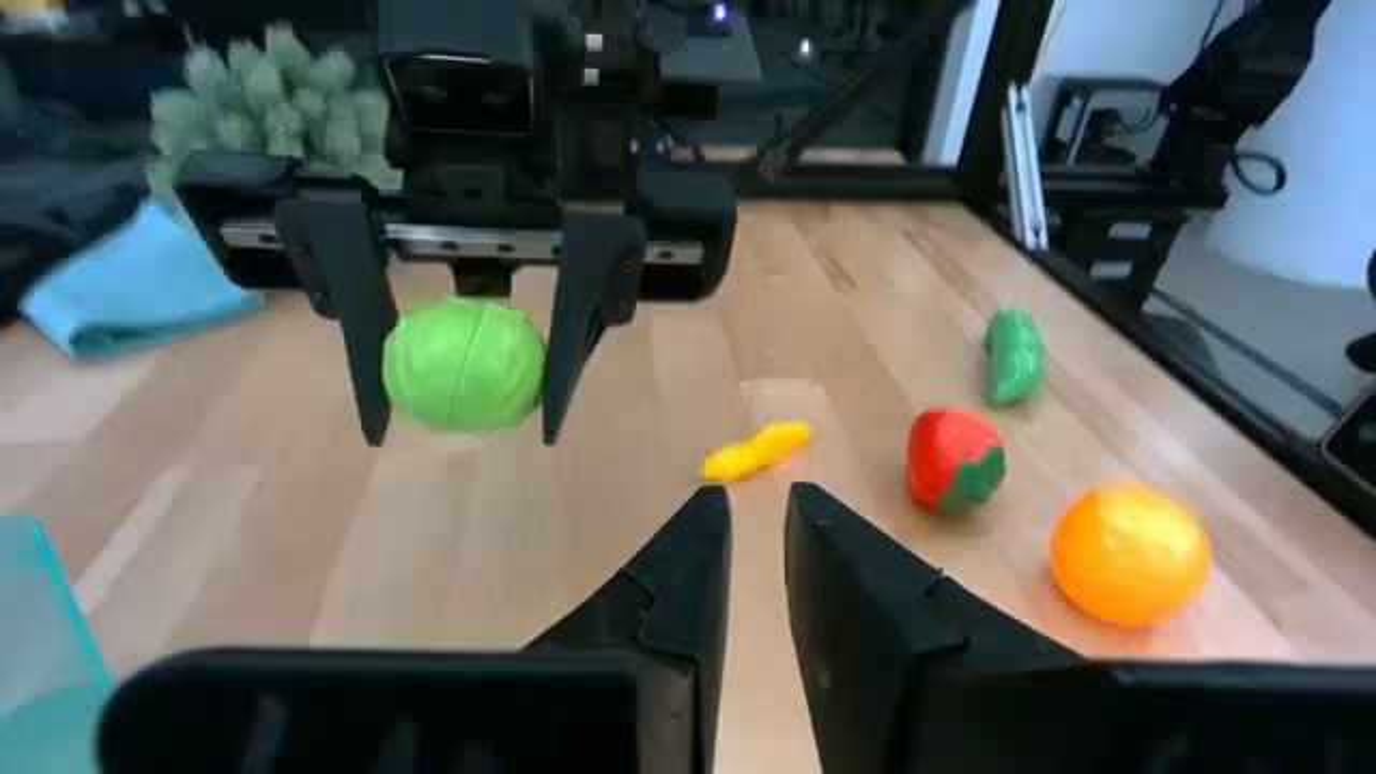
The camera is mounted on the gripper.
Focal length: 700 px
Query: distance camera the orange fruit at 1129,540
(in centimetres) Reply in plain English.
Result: It's about 25.8cm away.
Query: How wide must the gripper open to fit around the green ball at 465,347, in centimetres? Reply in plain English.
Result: roughly 4.8cm
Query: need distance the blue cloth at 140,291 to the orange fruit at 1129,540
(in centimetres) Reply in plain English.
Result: Around 54.8cm.
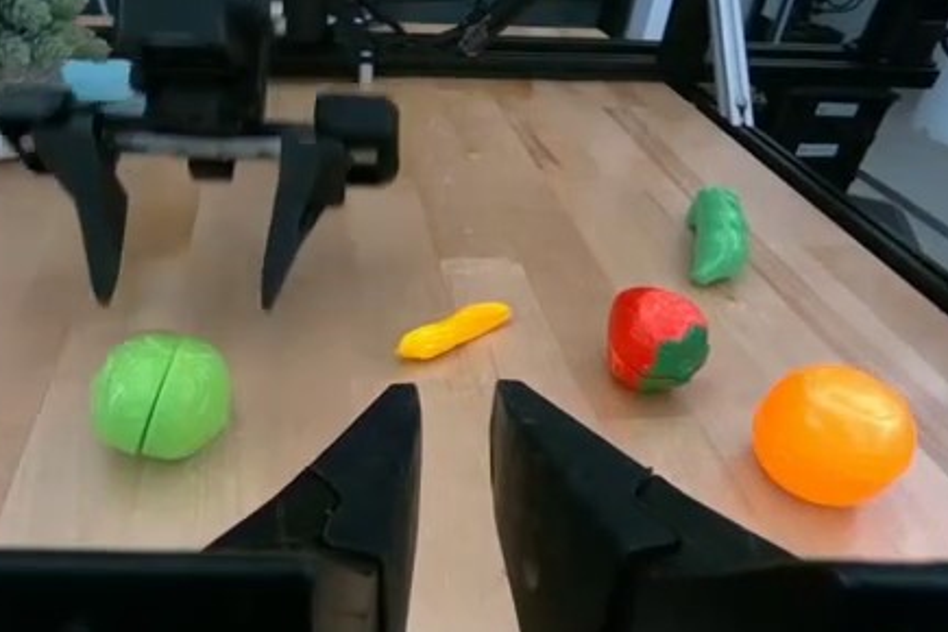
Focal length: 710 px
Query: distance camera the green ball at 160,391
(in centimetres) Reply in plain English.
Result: It's about 25.8cm away.
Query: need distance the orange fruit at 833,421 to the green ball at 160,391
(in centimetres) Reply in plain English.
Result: Around 24.7cm.
